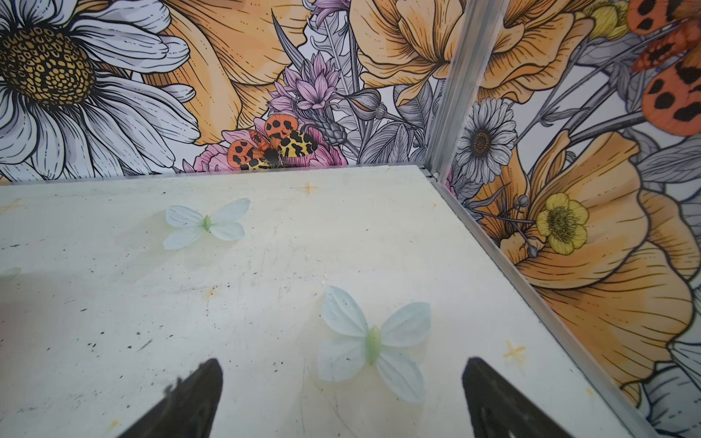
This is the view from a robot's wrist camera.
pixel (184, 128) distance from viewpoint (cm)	38.0
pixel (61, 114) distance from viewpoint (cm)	33.7
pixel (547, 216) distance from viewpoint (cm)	28.7
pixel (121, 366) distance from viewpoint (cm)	18.8
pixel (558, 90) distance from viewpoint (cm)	26.5
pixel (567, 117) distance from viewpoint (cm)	25.9
